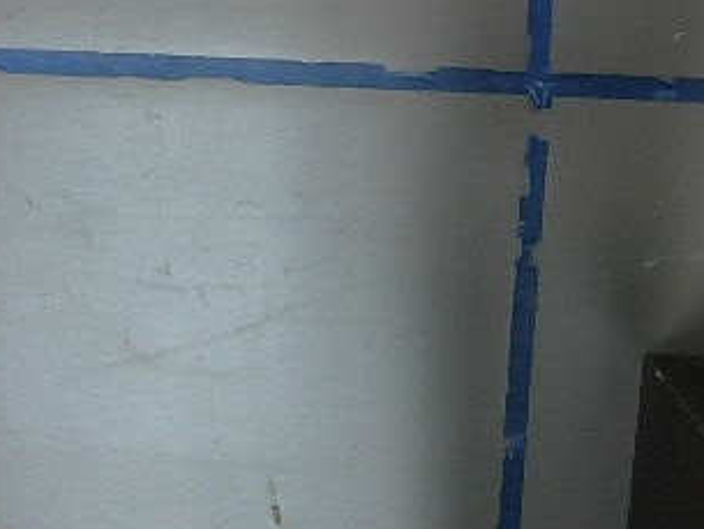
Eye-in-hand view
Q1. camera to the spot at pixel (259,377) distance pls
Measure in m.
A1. 0.464m

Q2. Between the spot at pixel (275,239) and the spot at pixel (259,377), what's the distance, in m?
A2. 0.061m

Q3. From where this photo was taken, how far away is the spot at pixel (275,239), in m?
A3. 0.448m

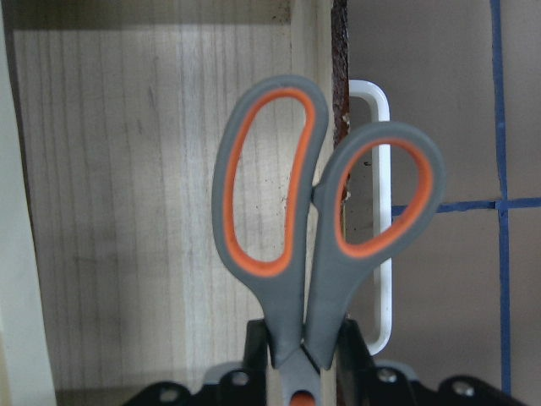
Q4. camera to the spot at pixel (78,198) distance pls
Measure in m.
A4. 0.257m

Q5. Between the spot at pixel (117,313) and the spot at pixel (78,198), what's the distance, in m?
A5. 0.081m

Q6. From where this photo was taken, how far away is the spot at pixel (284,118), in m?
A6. 0.265m

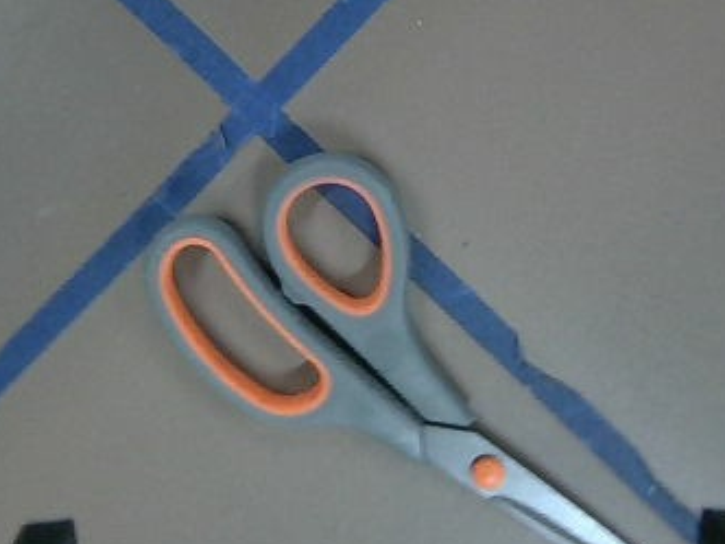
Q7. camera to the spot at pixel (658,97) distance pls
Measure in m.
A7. 0.289m

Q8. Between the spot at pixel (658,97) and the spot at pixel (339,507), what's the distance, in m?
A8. 0.157m

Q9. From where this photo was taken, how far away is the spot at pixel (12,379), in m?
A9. 0.309m

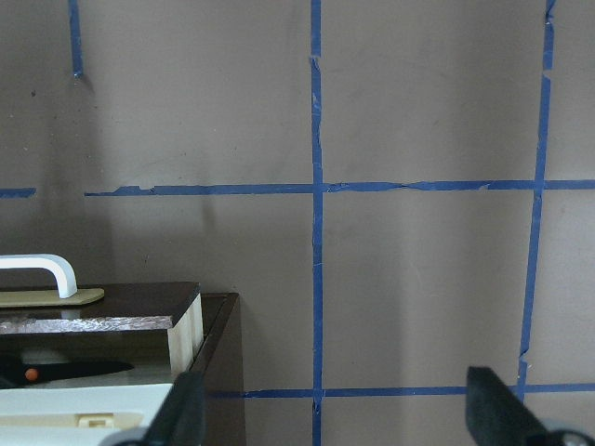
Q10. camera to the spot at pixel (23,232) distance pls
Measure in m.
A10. 0.471m

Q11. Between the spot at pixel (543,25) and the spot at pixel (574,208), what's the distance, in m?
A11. 0.195m

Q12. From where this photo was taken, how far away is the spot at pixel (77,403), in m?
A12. 0.254m

